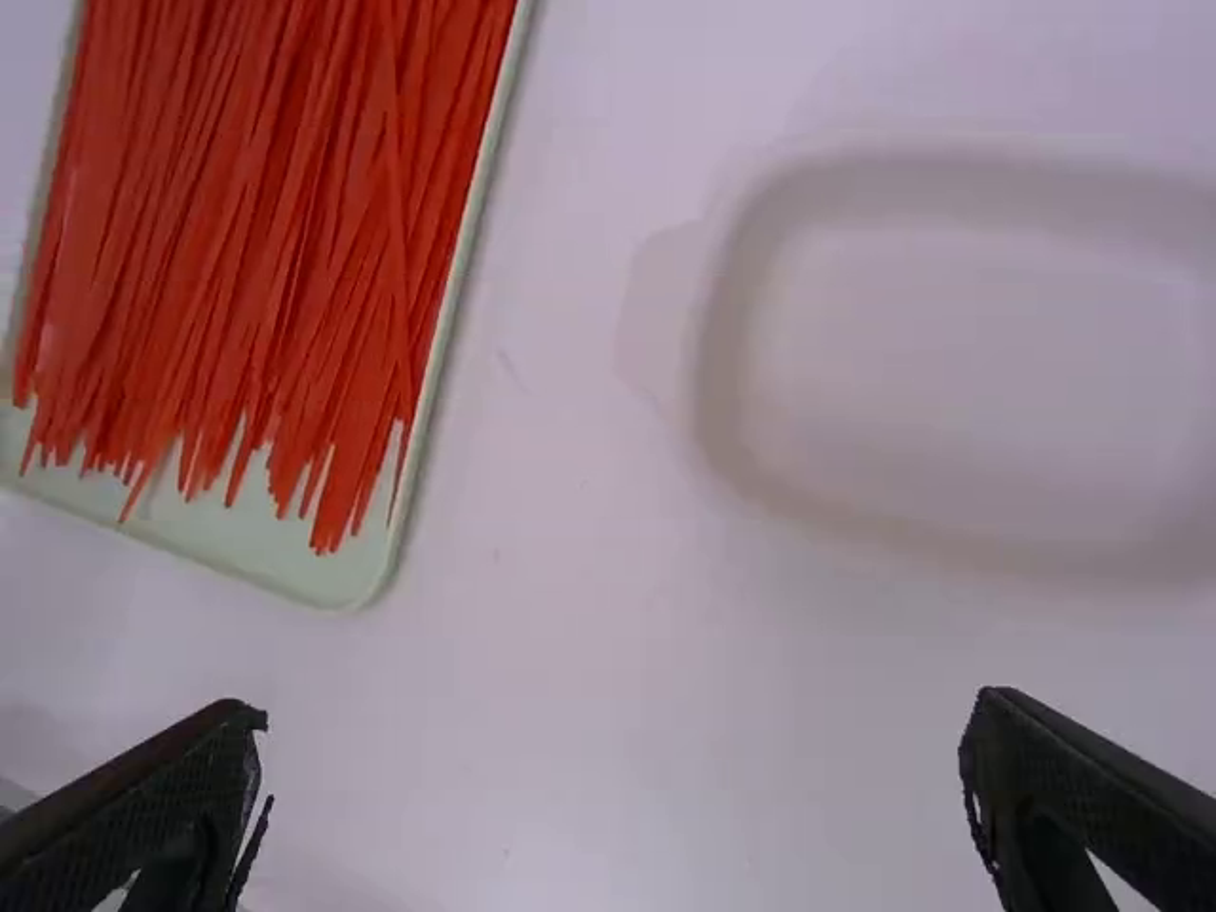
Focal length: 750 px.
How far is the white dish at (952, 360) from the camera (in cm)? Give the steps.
Physical size ≈ 14.7 cm
Edges: (948, 557), (968, 153)
Apparent size = √((968 − 948)² + (557 − 153)²) = 404 px
Distance = focal length × physical size ÷ apparent size = 750 × 14.7 ÷ 404 = 27.3 cm
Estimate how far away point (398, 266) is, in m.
0.332
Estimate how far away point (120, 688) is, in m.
0.384
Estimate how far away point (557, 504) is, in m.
0.316
